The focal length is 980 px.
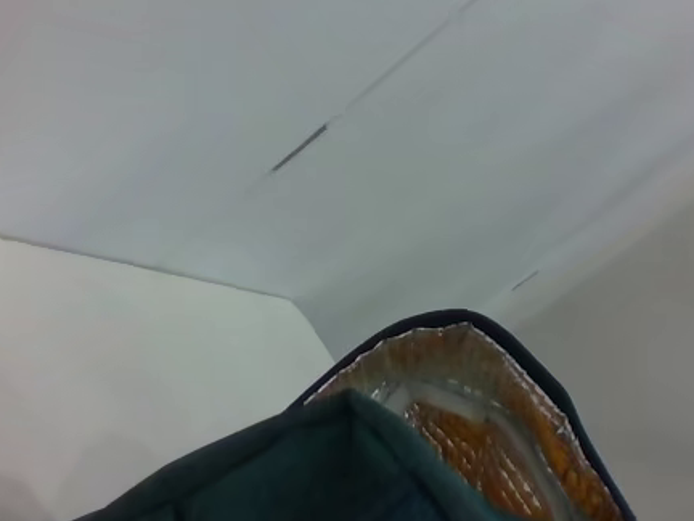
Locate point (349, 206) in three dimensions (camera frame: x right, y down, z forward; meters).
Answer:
(0.002, -0.038, 0.698)

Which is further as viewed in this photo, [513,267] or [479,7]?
[513,267]

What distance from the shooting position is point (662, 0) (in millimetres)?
696

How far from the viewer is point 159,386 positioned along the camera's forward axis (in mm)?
540

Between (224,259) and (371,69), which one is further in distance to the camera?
(224,259)

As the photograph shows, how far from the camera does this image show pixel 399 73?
566mm

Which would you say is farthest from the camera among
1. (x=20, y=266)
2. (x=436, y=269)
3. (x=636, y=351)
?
(x=636, y=351)

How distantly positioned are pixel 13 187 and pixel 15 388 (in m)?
0.10

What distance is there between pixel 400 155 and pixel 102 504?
0.34m

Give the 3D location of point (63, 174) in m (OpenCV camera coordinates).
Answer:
(-0.137, -0.041, 0.473)

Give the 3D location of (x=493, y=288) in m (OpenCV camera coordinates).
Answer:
(0.176, 0.034, 1.176)

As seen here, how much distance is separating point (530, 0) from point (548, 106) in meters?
0.17

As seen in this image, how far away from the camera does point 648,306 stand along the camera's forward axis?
1472 millimetres

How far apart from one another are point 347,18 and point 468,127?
222 mm

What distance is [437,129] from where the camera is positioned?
66.5 cm

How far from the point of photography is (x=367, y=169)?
65.7 centimetres

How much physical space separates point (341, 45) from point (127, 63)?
0.12 m

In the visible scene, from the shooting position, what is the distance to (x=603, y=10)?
653 mm

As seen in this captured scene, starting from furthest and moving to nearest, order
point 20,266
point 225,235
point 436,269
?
point 436,269 → point 225,235 → point 20,266

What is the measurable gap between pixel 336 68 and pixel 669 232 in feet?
3.48

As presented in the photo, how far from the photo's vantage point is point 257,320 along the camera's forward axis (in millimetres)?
738

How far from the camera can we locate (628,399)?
1.47m

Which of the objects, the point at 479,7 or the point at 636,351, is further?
the point at 636,351
